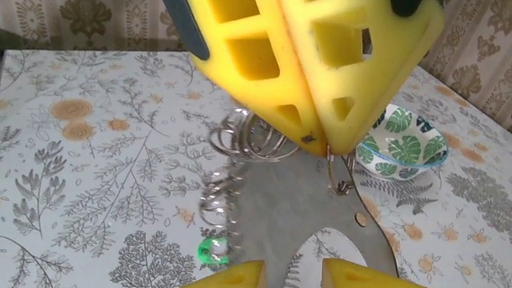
Left/right direction to push the green-headed key @ <213, 252> to the leaf-patterned bowl @ <400, 142>: right.
the green-headed key @ <213, 252> is the destination; in depth from the camera, the leaf-patterned bowl @ <400, 142> goes closer
the on-screen vertical direction for getting the leaf-patterned bowl @ <400, 142> to the green-headed key @ <213, 252> is down
